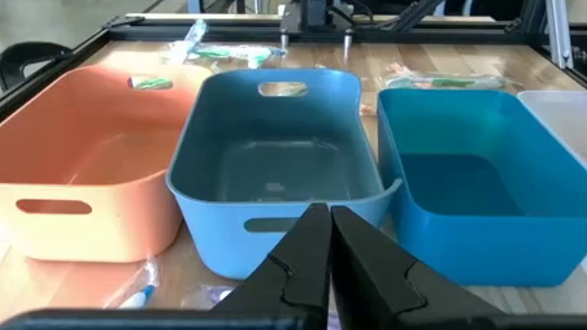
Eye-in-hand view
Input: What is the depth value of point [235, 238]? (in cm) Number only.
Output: 26.2
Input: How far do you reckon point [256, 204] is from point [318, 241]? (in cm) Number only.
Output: 16.4
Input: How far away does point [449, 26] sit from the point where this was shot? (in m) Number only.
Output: 0.752
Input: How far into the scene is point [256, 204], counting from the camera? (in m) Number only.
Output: 0.245
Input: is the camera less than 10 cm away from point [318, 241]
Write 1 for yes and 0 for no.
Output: 1
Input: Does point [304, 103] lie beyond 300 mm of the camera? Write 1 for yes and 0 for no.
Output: 1
